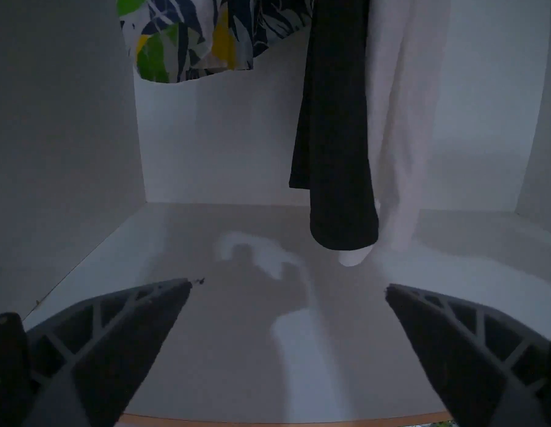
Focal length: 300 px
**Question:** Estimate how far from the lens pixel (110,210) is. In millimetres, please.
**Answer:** Roughly 603 millimetres.

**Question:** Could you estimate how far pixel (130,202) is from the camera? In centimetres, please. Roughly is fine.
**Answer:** It's about 68 centimetres away.

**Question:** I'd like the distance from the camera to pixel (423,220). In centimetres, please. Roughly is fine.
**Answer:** The camera is 68 centimetres from pixel (423,220).

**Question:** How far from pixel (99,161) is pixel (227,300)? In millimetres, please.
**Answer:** The distance is about 376 millimetres.

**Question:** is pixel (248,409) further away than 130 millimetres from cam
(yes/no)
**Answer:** yes

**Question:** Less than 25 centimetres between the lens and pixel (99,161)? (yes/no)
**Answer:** no

